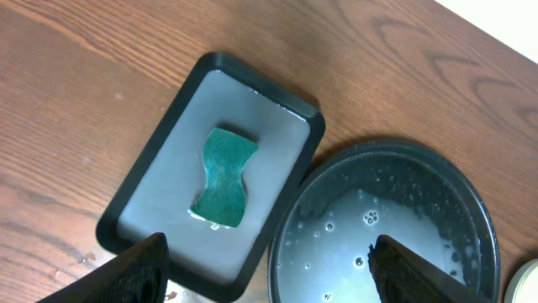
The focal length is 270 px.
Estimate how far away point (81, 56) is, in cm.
35.7
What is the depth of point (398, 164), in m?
0.418
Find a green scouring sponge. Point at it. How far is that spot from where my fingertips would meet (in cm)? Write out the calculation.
Where the fingertips would meet: at (267, 248), depth ≈ 9.5 cm
Green scouring sponge: at (219, 206), depth ≈ 34.1 cm
Ahead = object depth − fingertip depth = 34.1 − 9.5 = 24.6 cm
Right of the fingertips ≈ -6.2 cm
Down from the fingertips ≈ 3.5 cm
Distance = √(ahead² + right² + down²) = √(24.6² + (-6.2)² + 3.5²) = 25.6 cm
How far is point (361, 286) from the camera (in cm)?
38.7
